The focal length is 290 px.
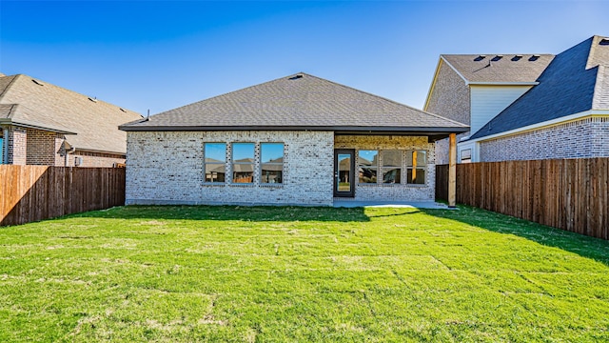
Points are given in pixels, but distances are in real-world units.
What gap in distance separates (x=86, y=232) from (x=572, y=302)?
8.99 meters

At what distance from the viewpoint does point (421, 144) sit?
13.0 m

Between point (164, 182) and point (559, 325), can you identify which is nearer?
point (559, 325)

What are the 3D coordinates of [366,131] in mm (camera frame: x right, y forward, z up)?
(2378, 11016, 1543)

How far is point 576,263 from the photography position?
483 centimetres

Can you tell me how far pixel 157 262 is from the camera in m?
4.72

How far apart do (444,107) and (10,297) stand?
22616mm

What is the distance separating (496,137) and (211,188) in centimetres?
1342

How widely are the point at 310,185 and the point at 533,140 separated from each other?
9.26 m

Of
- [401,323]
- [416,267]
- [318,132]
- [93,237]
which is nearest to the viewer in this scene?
[401,323]

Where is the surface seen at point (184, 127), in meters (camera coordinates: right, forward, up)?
(-4.61, 11.05, 1.69)

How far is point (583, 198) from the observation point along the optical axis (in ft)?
23.2

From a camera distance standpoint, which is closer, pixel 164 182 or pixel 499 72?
pixel 164 182

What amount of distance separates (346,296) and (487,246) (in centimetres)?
396

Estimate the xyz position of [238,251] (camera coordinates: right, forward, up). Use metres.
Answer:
(-1.24, 5.40, -1.49)

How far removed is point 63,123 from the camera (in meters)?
13.8

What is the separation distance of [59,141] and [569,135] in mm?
20381

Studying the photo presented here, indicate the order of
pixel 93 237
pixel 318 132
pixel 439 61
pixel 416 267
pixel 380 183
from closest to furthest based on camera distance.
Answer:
pixel 416 267
pixel 93 237
pixel 318 132
pixel 380 183
pixel 439 61

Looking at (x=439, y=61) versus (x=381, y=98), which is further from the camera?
(x=439, y=61)

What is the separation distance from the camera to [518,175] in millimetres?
9445

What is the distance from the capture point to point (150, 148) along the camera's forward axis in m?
11.5

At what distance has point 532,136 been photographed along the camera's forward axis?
11.8 meters

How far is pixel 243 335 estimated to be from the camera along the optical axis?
2.74 m
